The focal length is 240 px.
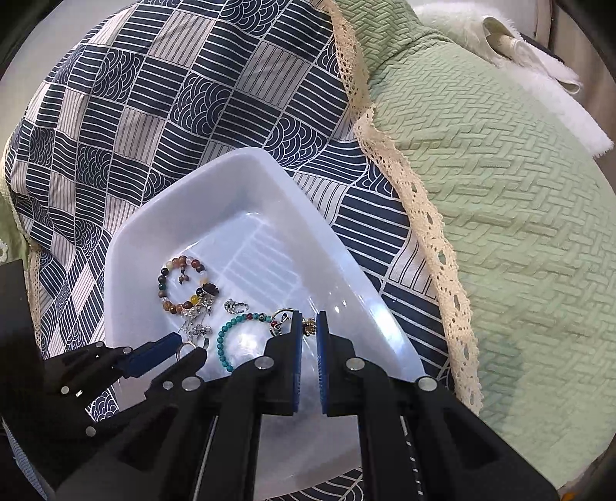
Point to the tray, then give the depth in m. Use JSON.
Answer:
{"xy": [246, 169], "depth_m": 0.233}

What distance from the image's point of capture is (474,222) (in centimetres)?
15.5

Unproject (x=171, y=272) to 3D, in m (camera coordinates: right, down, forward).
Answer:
(-0.161, 0.019, 0.251)

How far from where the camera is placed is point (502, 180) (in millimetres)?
141

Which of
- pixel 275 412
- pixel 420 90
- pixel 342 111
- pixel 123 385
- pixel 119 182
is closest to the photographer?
pixel 275 412

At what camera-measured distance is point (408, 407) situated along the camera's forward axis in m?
0.061

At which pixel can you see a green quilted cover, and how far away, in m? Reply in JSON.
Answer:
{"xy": [500, 192], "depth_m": 0.142}

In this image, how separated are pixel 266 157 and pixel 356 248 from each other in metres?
0.121

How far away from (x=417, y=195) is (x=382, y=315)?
10.0 centimetres

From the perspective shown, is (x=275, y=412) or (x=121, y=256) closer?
(x=275, y=412)

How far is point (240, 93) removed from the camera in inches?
9.50

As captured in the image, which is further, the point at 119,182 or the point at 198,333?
the point at 119,182

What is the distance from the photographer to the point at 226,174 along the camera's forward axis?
0.235m

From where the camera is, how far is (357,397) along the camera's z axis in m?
0.065

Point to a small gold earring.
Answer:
(310, 326)

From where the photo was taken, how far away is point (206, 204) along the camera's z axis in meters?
0.247

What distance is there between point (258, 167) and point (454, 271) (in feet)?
0.638

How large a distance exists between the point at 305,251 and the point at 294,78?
229 mm

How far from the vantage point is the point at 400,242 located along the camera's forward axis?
7.57 inches

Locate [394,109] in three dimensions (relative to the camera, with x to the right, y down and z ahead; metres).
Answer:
(0.103, -0.172, 0.225)
